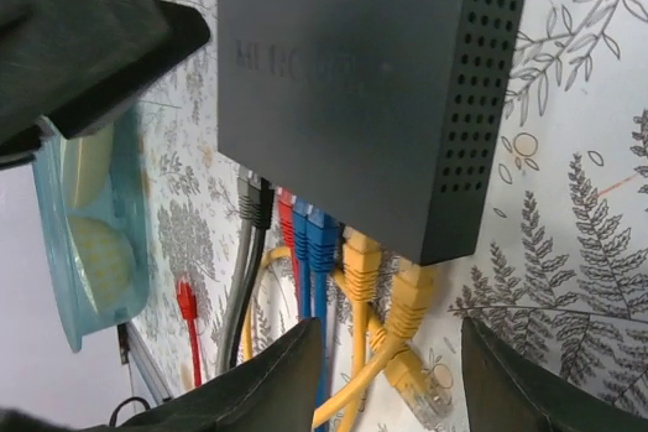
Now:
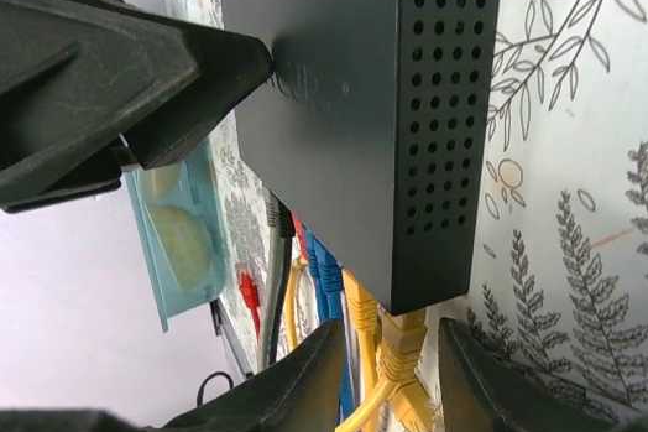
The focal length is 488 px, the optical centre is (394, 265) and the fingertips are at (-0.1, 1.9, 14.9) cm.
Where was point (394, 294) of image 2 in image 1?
[424, 246]
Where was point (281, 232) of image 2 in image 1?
[257, 223]
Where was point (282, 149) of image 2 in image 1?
[288, 135]
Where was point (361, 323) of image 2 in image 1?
[360, 294]
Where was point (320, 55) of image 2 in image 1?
[355, 40]
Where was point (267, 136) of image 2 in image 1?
[269, 125]
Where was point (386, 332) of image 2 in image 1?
[397, 293]
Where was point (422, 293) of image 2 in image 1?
[445, 247]
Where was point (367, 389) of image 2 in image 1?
[356, 367]
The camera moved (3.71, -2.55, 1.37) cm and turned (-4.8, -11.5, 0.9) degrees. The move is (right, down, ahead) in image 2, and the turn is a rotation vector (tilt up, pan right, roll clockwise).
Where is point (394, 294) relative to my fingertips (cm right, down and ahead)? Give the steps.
Match in image 1: (424, 246)
Lens distortion: small
With the camera's turn undone = (424, 246) rotated by (4.8, 11.5, -0.9) degrees = (525, 202)
Parallax in x = 525 - 394 = 131 px
Pixels from centre = 525 - 394 = 131 px
Depth = (focal length * move right - pixels from centre * move ahead) / parallax = (488 * 3.71 - 131 * 1.37) / 131 = (1810.48 - 179.47) / 131 = 1631.01 / 131 = 12.5 cm
Right of the camera = (x - centre x) * depth / focal length = (394 - 394) * 12.5 / 488 = 0.0 cm
Down from the camera = (y - centre y) * depth / focal length = (294 - 265) * 12.5 / 488 = 0.7 cm
Offset = (right, down, depth) - fingertips = (0.0, 0.7, 12.5) - (-0.1, 1.9, 14.9) = (0.1, -1.2, -2.4) cm
Is that point where the fingertips would close? no
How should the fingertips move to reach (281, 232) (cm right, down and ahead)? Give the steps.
Match in image 1: (257, 223)
Lens distortion: small
With the camera's turn undone = (257, 223) rotated by (4.8, 11.5, -0.9) degrees = (357, 185)
Parallax in x = 357 - 281 = 76 px
Pixels from centre = 357 - 394 = -37 px
Depth = (focal length * move right - pixels from centre * move ahead) / parallax = (488 * 3.71 - (-37) * 1.37) / 76 = (1810.48 - (-50.69)) / 76 = 1861.17 / 76 = 24.5 cm
Right of the camera = (x - centre x) * depth / focal length = (281 - 394) * 24.5 / 488 = -5.7 cm
Down from the camera = (y - centre y) * depth / focal length = (232 - 265) * 24.5 / 488 = -1.7 cm
Offset = (right, down, depth) - fingertips = (-5.7, -1.7, 24.5) - (-0.1, 1.9, 14.9) = (-5.6, -3.6, 9.6) cm
Is that point where the fingertips would close? no
